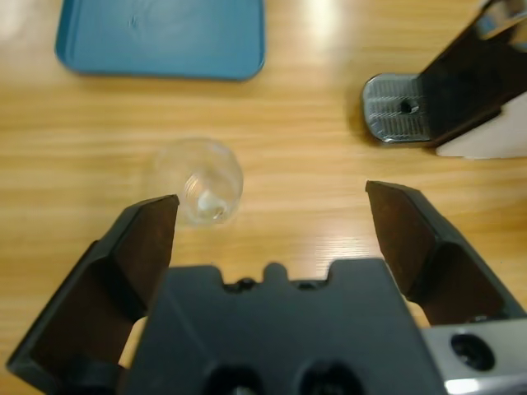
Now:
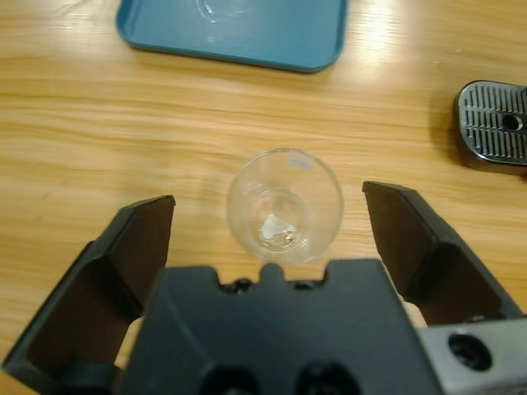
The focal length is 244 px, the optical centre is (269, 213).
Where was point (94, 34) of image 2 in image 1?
[36, 64]
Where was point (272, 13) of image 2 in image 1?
[201, 29]
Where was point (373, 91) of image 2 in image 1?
[296, 92]
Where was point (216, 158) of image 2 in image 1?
[170, 165]
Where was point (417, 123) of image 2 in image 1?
[336, 115]
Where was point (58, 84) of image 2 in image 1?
[10, 116]
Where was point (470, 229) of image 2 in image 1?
hidden
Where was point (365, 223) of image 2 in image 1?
[302, 203]
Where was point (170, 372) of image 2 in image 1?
on the gripper
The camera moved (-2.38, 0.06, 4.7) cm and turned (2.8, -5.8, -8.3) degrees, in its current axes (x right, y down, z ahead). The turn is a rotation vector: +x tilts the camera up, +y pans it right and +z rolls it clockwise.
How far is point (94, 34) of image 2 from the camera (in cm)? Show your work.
Same point in image 1: (36, 64)
Lens distortion: too large to triangulate
Depth ≈ 25.9 cm
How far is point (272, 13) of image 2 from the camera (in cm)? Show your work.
Same point in image 1: (201, 29)
Lens distortion: small
With the camera's turn undone = (201, 29) rotated by (-2.8, 5.8, 8.3) degrees = (254, 44)
Disparity in y = 44 - 13 = 31 px
Pixels from centre = 44 - 213 = -169 px
Depth = (focal length × move down - pixels from centre × move ahead) / disparity = (244 × 0.06 - (-169) × 4.7) / 31 = (14.64 - (-794.3)) / 31 = 808.94 / 31 = 26.1 cm
